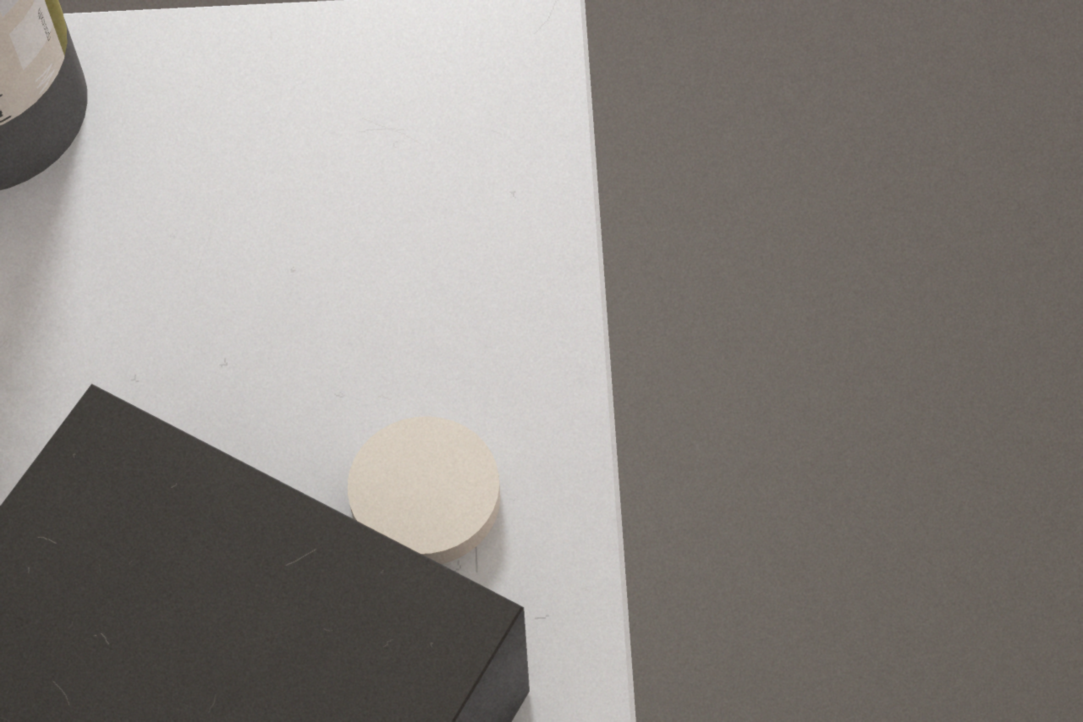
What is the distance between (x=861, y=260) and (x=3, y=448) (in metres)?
1.117

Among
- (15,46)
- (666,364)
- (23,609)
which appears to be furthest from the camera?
(666,364)

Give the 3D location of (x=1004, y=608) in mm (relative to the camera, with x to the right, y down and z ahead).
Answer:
(363, 194, 1643)

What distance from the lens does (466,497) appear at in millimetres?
770

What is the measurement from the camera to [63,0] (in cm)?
195.1

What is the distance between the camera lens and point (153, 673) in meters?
0.667

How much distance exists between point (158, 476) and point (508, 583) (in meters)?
0.140

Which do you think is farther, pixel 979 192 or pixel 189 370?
pixel 979 192

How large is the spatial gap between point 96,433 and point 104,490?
0.022 metres

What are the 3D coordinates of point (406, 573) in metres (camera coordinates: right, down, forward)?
(-0.044, 0.069, 0.682)

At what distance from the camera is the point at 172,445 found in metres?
0.706

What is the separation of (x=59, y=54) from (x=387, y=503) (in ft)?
0.746

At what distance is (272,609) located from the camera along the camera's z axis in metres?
0.677

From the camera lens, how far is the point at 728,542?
167.5cm

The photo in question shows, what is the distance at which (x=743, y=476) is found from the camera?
5.585 ft

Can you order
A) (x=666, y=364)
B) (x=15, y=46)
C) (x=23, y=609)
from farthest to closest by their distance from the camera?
(x=666, y=364)
(x=15, y=46)
(x=23, y=609)

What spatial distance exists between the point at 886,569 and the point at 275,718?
1065 millimetres

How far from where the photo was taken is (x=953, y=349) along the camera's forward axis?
1755 mm

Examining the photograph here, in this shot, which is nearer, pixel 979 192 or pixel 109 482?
pixel 109 482

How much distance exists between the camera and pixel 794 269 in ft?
5.892

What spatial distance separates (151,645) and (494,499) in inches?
5.96

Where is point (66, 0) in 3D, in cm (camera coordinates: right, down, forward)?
(-44.2, -33.6, 195.1)
